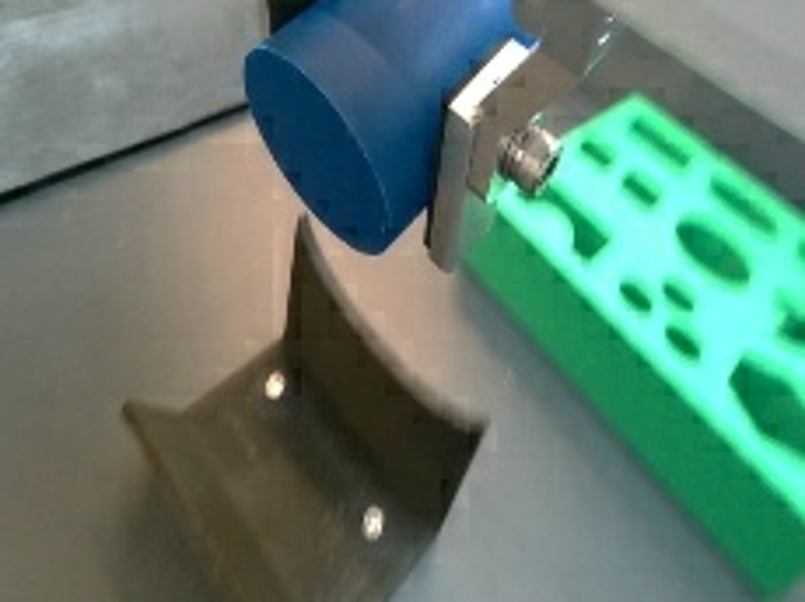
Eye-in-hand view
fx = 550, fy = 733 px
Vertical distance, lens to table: 255 millimeters
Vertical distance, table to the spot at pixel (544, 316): 19 millimeters
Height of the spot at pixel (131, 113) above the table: 19 millimeters
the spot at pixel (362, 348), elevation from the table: 52 millimeters
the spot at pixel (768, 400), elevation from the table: 34 millimeters
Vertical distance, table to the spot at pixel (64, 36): 53 millimeters
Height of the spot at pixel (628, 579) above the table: 0 millimeters
